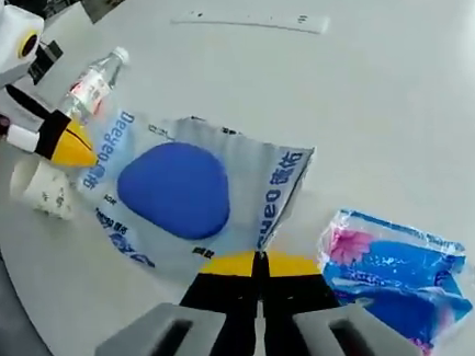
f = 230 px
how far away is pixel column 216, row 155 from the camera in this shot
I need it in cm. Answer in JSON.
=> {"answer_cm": 18.5}
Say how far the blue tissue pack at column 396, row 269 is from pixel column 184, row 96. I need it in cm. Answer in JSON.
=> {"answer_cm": 27.4}
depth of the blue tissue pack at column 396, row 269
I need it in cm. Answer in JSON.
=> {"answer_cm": 12.5}
